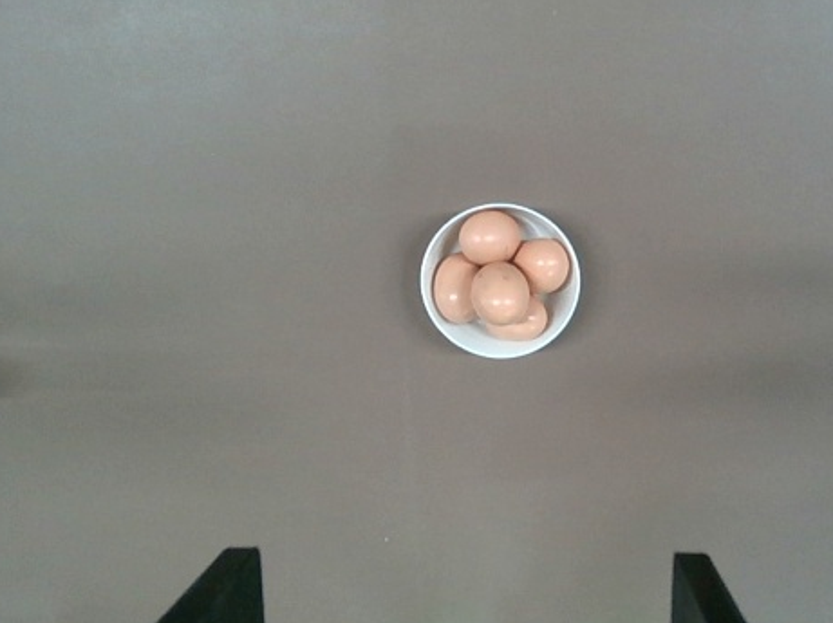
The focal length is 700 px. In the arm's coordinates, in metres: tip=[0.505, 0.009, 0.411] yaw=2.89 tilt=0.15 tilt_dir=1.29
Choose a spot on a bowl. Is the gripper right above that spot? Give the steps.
Bowl: pixel (499, 282)
Where the gripper would land: (501, 263)
Error right in the picture ≈ -0.001 m
Error up in the picture ≈ -0.011 m
Picture right, in the arm's axes = (cos(yaw), sin(yaw)) = (cos(2.89), sin(2.89)) = (-0.969, 0.249)
Picture up, in the arm's axes = (-sin(yaw), cos(yaw)) = (-0.249, -0.969)
Move = error right × picture right + error up × picture up = -0.001 × (-0.969, 0.249) + (-0.011) × (-0.249, -0.969) = (0.004, 0.010) m
New position = tip + move = (0.505, 0.009) + (0.004, 0.010) = (0.509, 0.019) m
Length of the move = √(0.004² + 0.010²) = 0.011 m
Lined up (within 0.02 m)? 0.011 < 0.02, so yes
